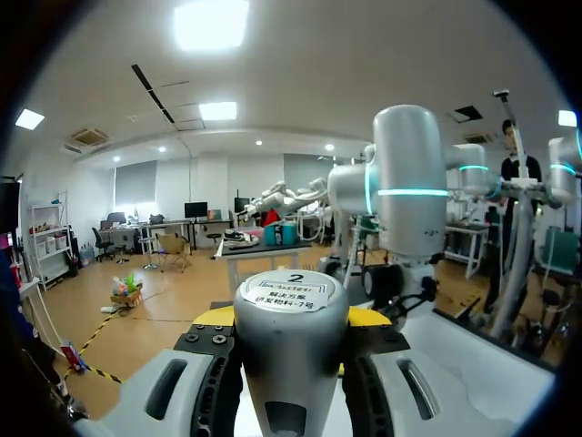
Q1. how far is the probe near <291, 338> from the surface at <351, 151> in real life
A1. 547 cm

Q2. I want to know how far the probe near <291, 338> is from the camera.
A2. 6 cm

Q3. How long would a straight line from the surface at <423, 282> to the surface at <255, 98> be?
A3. 296 cm

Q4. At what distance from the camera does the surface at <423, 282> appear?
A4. 19 cm

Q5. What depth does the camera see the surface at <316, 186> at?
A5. 149 cm

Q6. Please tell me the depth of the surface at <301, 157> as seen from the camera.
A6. 495 cm

